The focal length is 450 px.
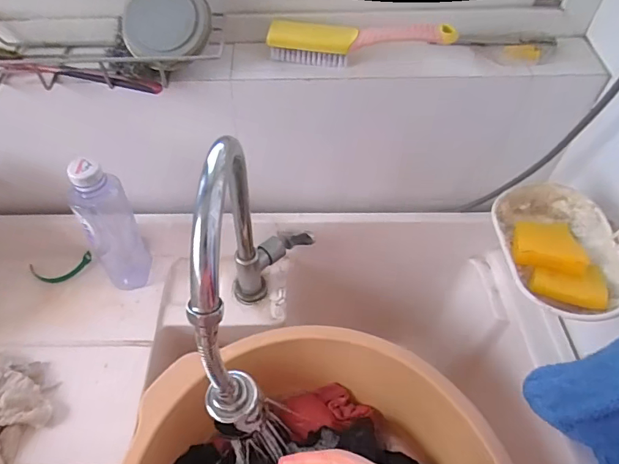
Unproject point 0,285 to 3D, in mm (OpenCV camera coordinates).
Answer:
(-390, 68, 545)

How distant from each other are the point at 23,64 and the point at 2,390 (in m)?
0.33

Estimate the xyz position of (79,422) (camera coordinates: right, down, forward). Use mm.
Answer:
(-242, 200, 461)

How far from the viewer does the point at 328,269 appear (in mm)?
674

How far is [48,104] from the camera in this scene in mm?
607

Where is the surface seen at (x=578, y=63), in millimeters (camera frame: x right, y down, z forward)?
(271, -171, 475)

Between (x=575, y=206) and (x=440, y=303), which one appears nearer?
(x=575, y=206)

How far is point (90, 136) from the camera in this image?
664mm

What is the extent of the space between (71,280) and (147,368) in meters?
0.17

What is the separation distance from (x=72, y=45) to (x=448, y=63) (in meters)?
0.40

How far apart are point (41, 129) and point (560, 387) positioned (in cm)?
70.1

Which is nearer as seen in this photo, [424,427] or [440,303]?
[424,427]

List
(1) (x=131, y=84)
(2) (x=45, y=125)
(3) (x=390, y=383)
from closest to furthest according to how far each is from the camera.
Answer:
1. (1) (x=131, y=84)
2. (3) (x=390, y=383)
3. (2) (x=45, y=125)

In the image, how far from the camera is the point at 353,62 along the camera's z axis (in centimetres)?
46.5

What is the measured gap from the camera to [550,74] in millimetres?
467

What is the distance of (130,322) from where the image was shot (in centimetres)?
53.8

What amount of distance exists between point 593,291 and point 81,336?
0.53 m

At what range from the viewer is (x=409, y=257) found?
0.66 m

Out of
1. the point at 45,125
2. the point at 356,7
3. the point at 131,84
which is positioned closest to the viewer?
the point at 131,84

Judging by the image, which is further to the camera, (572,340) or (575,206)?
(572,340)

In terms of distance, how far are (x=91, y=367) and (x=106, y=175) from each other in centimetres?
21.7

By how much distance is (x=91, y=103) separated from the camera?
2.114 ft

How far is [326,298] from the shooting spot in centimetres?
71.5
